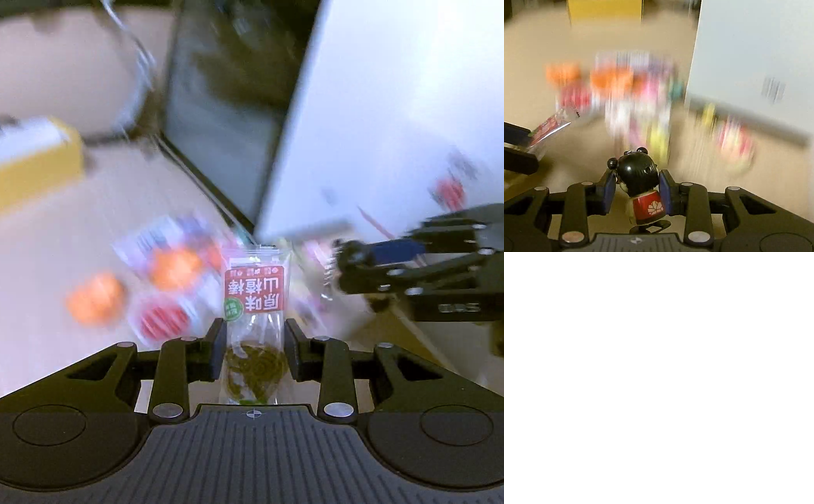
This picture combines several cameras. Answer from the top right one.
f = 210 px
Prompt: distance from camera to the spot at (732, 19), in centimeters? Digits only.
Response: 18.5

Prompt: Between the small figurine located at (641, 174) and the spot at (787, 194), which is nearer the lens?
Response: small figurine located at (641, 174)

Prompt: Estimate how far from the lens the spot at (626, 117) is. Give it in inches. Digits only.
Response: 9.8

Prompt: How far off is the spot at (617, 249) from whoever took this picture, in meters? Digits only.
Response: 0.051

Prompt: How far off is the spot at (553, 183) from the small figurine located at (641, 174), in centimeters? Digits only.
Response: 15.5

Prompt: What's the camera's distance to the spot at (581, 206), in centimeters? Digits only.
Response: 7.2

